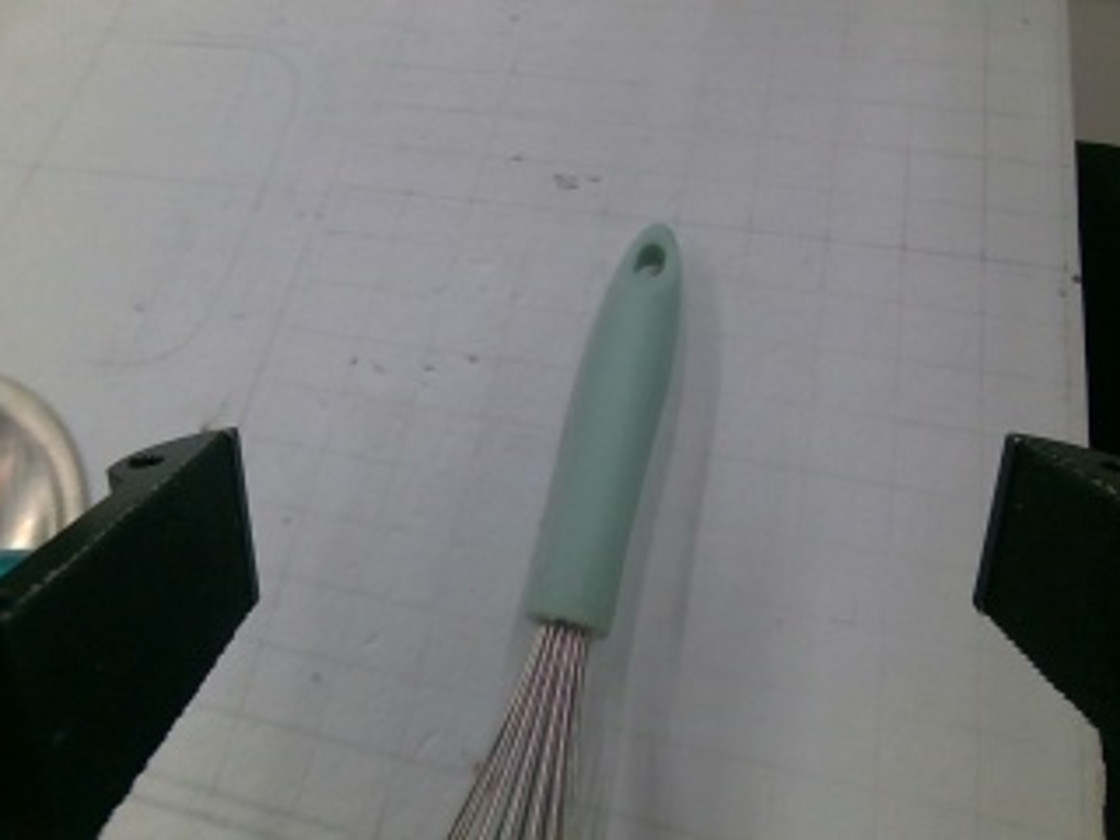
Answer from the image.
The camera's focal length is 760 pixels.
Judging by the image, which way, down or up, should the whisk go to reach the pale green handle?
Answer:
up
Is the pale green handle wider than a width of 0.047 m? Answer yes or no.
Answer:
no
